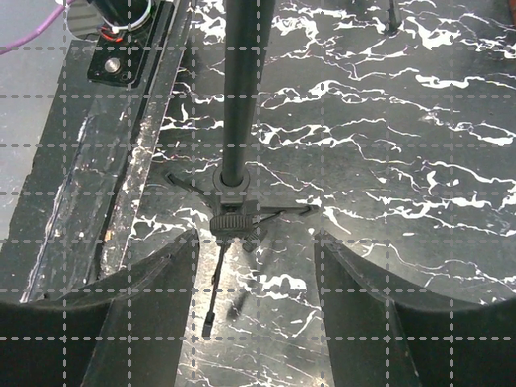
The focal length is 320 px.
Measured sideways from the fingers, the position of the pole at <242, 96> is 0.004 metres to the left.
